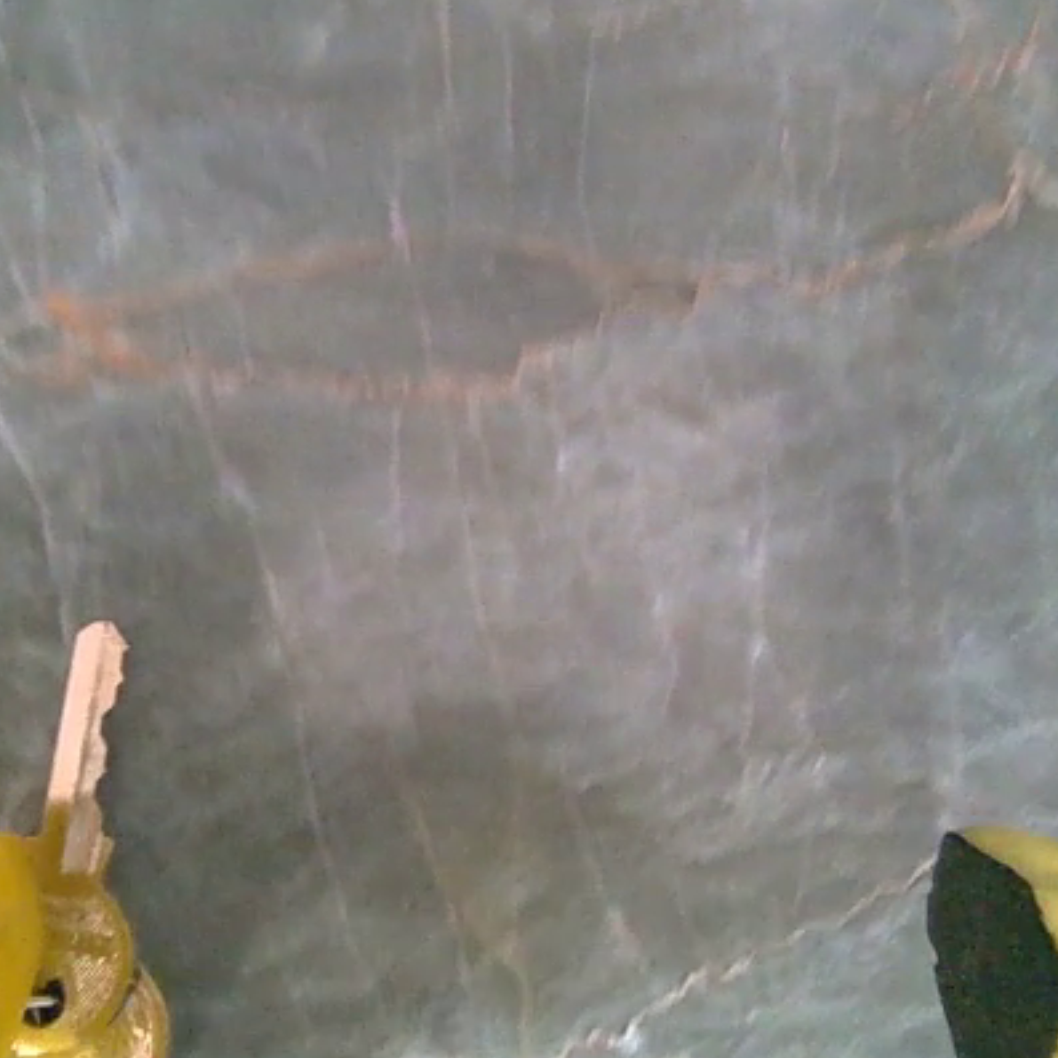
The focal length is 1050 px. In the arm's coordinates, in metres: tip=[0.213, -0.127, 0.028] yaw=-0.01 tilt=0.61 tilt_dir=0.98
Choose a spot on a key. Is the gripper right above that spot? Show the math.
Key: at (89, 720)
Where the gripper would land: (409, 830)
Offset right in the picture ≈ -0.032 m
Offset up in the picture ≈ 0.015 m
Picture right, in the arm's axes = (cos(yaw), sin(yaw)) = (cos(-0.01), sin(-0.01)) = (1.000, -0.010)
Picture up, in the arm's axes = (-sin(yaw), cos(yaw)) = (0.010, 1.000)
Move = offset right × picture right + offset up × picture up = -0.032 × (1.000, -0.010) + 0.015 × (0.010, 1.000) = (-0.032, 0.015) m
Target = tip + move = (0.213, -0.127) + (-0.032, 0.015) = (0.181, -0.112) m
Distance to move = √((-0.032)² + 0.015²) = 0.035 m
Lined up (within 0.02 m)? 0.035 ≥ 0.02, so no
